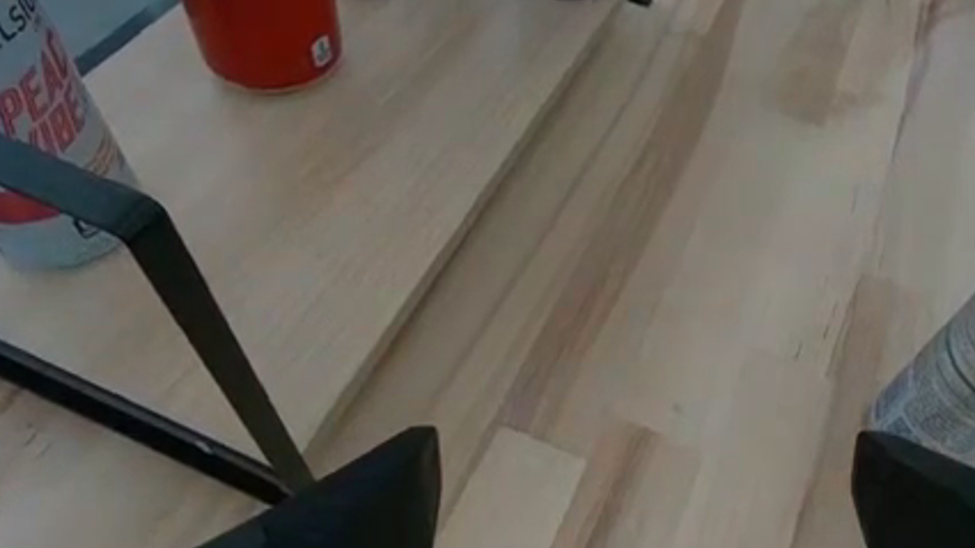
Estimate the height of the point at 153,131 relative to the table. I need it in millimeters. 46 mm
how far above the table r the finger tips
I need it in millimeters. 202 mm
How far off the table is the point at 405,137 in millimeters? 45 mm
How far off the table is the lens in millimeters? 303 mm
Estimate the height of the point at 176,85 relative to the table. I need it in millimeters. 46 mm
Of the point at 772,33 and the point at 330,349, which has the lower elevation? The point at 772,33
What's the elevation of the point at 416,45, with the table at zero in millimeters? 45 mm
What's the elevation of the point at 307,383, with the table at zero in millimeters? 45 mm
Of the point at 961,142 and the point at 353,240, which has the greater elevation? The point at 353,240
